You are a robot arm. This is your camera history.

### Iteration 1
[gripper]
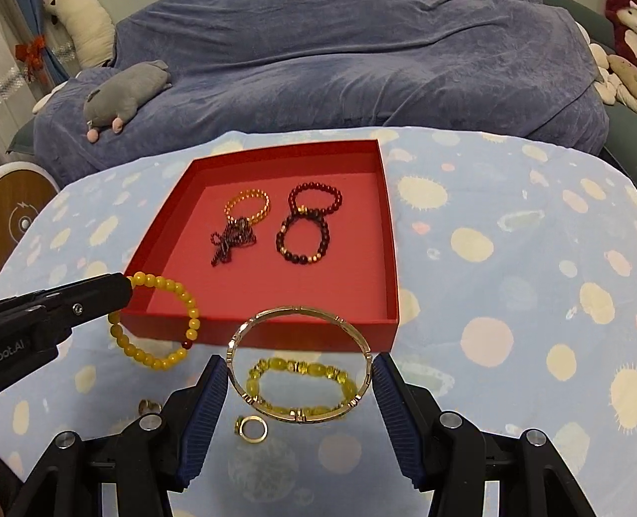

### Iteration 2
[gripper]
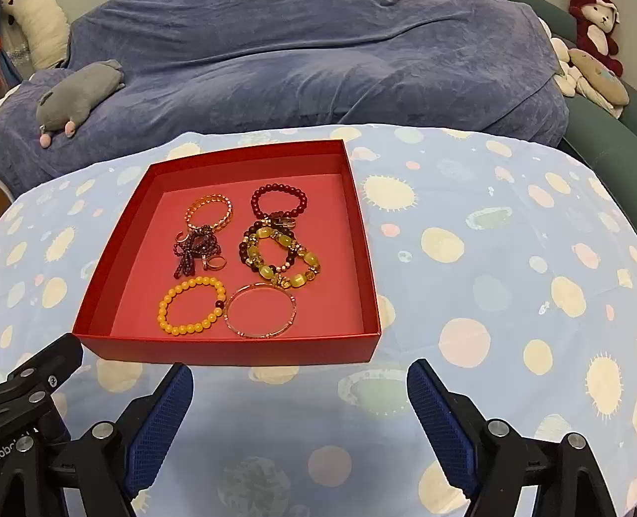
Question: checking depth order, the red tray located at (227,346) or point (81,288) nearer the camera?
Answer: red tray located at (227,346)

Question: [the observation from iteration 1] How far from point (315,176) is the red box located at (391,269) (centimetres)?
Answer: 20.2

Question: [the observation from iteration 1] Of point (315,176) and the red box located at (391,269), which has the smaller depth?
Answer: red box located at (391,269)

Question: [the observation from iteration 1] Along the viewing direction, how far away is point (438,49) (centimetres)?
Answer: 92.5

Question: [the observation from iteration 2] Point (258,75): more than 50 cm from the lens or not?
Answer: Yes

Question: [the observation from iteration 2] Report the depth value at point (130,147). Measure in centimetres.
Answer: 80.5

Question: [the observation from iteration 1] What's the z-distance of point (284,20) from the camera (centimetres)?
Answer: 96.4

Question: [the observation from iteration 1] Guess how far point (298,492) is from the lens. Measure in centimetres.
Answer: 16.4

